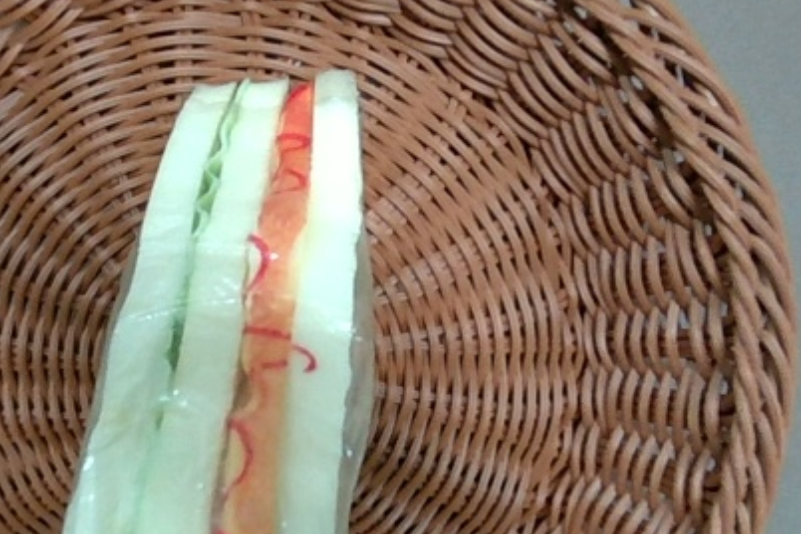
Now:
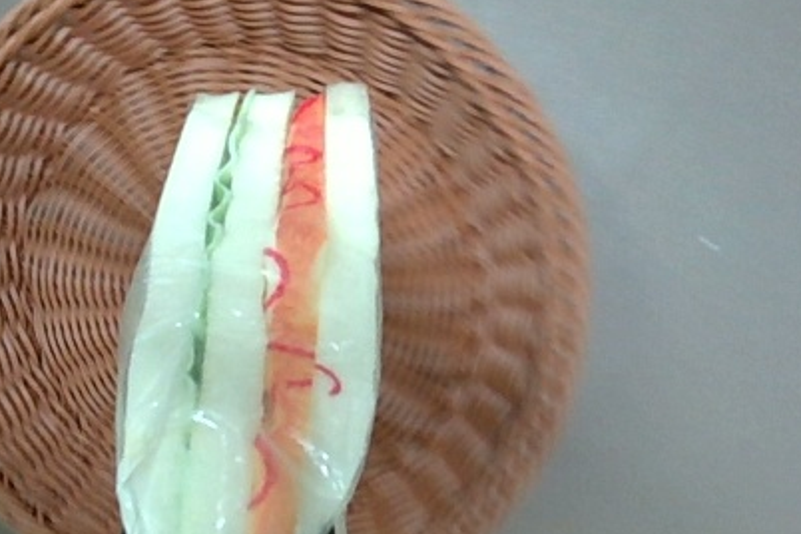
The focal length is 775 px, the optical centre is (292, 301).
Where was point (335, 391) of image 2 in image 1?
moved
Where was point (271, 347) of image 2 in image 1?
moved
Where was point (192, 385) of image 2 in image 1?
moved
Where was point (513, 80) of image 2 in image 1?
[717, 95]
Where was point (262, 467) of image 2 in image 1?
moved
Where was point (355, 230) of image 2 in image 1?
moved
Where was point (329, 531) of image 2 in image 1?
on the gripper
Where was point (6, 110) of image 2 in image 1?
out of view
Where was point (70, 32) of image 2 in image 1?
out of view
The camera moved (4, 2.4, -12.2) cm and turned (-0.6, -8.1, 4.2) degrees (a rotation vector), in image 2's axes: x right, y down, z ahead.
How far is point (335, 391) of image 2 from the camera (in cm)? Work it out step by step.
Same point in image 1: it moved, so can't triangulate
Estimated depth ≈ 15.0 cm
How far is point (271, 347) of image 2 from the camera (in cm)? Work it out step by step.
Same point in image 1: it moved, so can't triangulate
Estimated depth ≈ 15.2 cm
